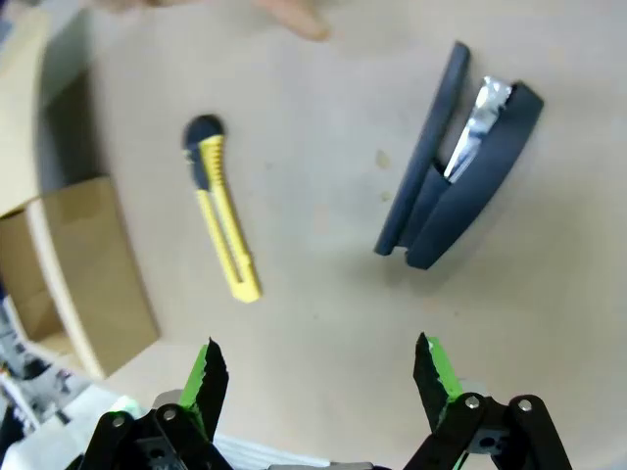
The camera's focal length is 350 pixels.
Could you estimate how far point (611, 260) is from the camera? About 16.7cm.
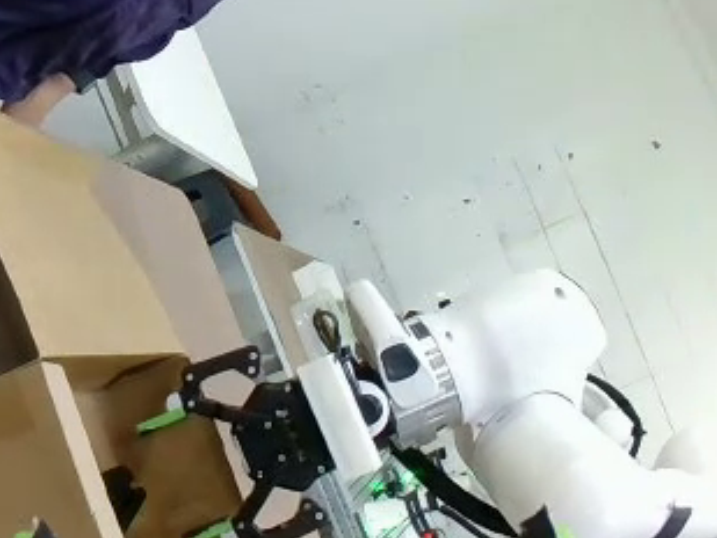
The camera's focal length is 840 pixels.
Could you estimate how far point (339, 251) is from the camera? About 359.8cm.
